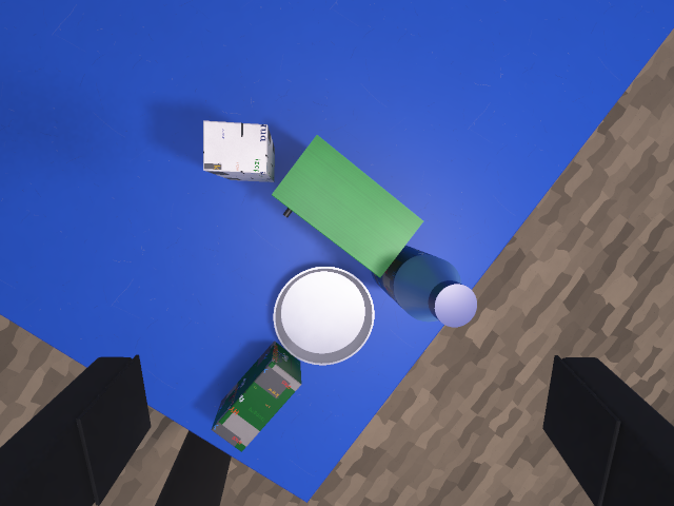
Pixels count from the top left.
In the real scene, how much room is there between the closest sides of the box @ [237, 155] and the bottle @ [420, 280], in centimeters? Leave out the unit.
13

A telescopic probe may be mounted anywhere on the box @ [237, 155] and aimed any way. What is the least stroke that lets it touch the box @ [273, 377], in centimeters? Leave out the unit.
17

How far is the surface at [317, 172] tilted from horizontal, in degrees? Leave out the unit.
0

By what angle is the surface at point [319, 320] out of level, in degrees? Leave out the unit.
0

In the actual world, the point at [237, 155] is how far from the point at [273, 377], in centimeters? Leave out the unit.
21

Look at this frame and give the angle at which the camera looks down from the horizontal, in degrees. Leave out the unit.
80

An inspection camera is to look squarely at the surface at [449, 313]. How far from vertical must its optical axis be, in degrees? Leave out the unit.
0

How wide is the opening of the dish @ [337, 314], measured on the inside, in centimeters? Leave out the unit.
10

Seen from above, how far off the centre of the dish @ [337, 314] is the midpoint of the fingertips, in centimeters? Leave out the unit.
8

